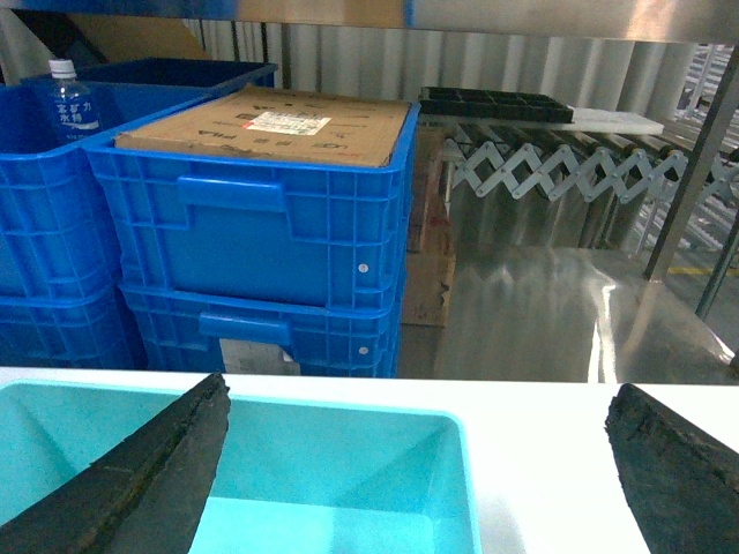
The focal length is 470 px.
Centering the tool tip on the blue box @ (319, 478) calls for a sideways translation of 5.3 centimeters to the left.
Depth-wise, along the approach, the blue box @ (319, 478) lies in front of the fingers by 14.9 centimeters.
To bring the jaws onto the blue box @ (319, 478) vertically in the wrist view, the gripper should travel 22.5 centimeters down.
